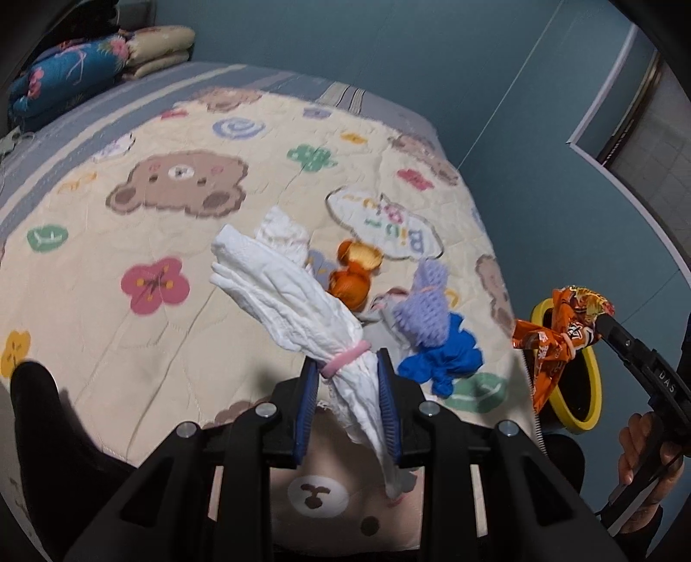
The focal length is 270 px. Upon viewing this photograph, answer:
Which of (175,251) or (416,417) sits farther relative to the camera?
(175,251)

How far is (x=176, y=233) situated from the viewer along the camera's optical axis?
10.83 inches

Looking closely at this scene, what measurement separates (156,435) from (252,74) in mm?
1549

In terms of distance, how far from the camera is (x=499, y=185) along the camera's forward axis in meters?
1.080

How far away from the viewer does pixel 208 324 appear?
0.744 feet

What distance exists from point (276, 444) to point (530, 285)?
968mm

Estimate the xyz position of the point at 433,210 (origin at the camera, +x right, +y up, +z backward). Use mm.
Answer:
(170, 160, -473)

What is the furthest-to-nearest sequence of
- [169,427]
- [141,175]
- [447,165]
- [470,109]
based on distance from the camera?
[470,109] → [447,165] → [141,175] → [169,427]

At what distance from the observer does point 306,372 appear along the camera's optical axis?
0.102 metres

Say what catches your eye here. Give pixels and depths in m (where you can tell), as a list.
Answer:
- blue crumpled glove (445, 359): 0.261 m
- purple foam net (426, 303)

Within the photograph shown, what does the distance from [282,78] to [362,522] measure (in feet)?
5.214

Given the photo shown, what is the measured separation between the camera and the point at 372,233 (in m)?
0.380

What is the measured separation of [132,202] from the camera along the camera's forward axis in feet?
0.895

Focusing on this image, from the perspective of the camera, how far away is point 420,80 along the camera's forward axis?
1168mm

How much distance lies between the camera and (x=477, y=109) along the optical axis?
1219mm

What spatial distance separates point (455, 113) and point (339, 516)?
1869mm

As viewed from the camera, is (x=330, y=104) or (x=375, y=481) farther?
(x=330, y=104)

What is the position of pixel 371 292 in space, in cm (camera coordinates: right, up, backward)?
(3.2, 0.3, -31.9)
